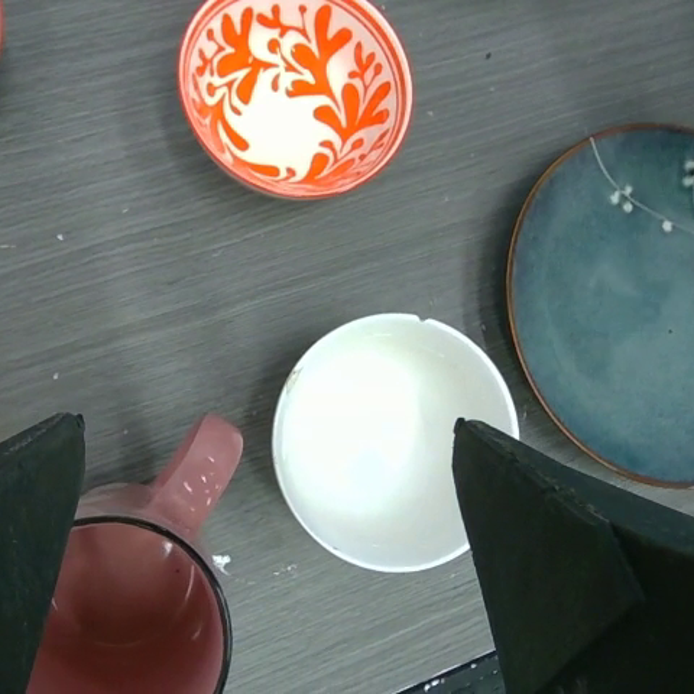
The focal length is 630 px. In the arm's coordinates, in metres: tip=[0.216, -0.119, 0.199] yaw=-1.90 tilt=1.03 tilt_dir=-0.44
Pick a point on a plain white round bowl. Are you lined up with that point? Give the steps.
Plain white round bowl: pixel (393, 375)
Going straight down, the gripper lands at: (230, 432)
Error right in the image ≈ 0.087 m
Error up in the image ≈ 0.029 m
Image right, in the arm's axes = (cos(yaw), sin(yaw)) = (cos(-1.90), sin(-1.90)) = (-0.323, -0.946)
Image up, in the arm's axes = (-sin(yaw), cos(yaw)) = (0.946, -0.323)
Move = error right · image right + error up · image up = 0.087 · (-0.323, -0.946) + 0.029 · (0.946, -0.323) = (-0.001, -0.092) m
Goal = tip + move = (0.216, -0.119) + (-0.001, -0.092) = (0.215, -0.211) m
Distance to move = √((-0.001)² + (-0.092)²) = 0.092 m
Lined up (within 0.02 m)? 0.092 ≥ 0.02, so no
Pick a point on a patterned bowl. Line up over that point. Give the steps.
Patterned bowl: pixel (297, 86)
Going straight down, the gripper lands at: (230, 432)
Error right in the image ≈ 0.042 m
Error up in the image ≈ 0.188 m
Image right, in the arm's axes = (cos(yaw), sin(yaw)) = (cos(-1.90), sin(-1.90)) = (-0.323, -0.946)
Image up, in the arm's axes = (-sin(yaw), cos(yaw)) = (0.946, -0.323)
Move = error right · image right + error up · image up = 0.042 · (-0.323, -0.946) + 0.188 · (0.946, -0.323) = (0.164, -0.100) m
Goal = tip + move = (0.216, -0.119) + (0.164, -0.100) = (0.380, -0.219) m
Distance to move = √(0.164² + (-0.100)²) = 0.192 m
Lined up already (within 0.02 m)? 0.192 ≥ 0.02, so no
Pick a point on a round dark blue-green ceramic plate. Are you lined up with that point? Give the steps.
Round dark blue-green ceramic plate: pixel (671, 302)
Going straight down, the gripper lands at: (230, 432)
Error right in the image ≈ 0.280 m
Error up in the image ≈ 0.081 m
Image right, in the arm's axes = (cos(yaw), sin(yaw)) = (cos(-1.90), sin(-1.90)) = (-0.323, -0.946)
Image up, in the arm's axes = (-sin(yaw), cos(yaw)) = (0.946, -0.323)
Move = error right · image right + error up · image up = 0.280 · (-0.323, -0.946) + 0.081 · (0.946, -0.323) = (-0.014, -0.291) m
Goal = tip + move = (0.216, -0.119) + (-0.014, -0.291) = (0.202, -0.410) m
Distance to move = √((-0.014)² + (-0.291)²) = 0.291 m
Lined up (within 0.02 m)? 0.291 ≥ 0.02, so no
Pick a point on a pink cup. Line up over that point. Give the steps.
Pink cup: pixel (139, 618)
Going straight down, the gripper lands at: (230, 432)
Error right in the image ≈ -0.034 m
Error up in the image ≈ -0.090 m
Image right, in the arm's axes = (cos(yaw), sin(yaw)) = (cos(-1.90), sin(-1.90)) = (-0.323, -0.946)
Image up, in the arm's axes = (-sin(yaw), cos(yaw)) = (0.946, -0.323)
Move = error right · image right + error up · image up = -0.034 · (-0.323, -0.946) + (-0.090) · (0.946, -0.323) = (-0.074, 0.061) m
Goal = tip + move = (0.216, -0.119) + (-0.074, 0.061) = (0.142, -0.058) m
Distance to move = √((-0.074)² + 0.061²) = 0.096 m
Lined up already (within 0.02 m)? 0.096 ≥ 0.02, so no
